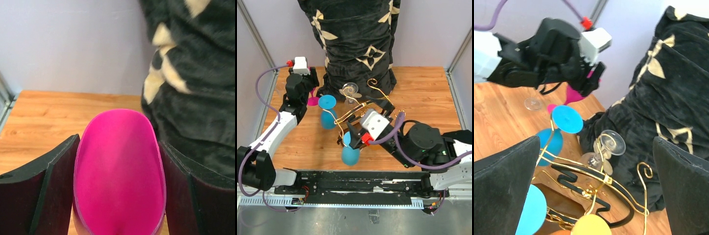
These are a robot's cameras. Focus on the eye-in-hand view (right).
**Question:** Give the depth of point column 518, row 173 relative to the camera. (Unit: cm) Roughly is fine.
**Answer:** Depth: 12 centimeters.

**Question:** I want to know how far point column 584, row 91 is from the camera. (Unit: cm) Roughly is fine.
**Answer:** That's 48 centimeters.

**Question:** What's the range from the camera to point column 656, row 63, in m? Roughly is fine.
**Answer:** It's about 0.52 meters away.

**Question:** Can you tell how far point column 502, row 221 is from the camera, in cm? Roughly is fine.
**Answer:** It's 10 centimeters away.

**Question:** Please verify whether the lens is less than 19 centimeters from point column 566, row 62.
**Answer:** no

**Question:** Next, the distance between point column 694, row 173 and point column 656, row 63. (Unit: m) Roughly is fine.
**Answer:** 0.50 meters

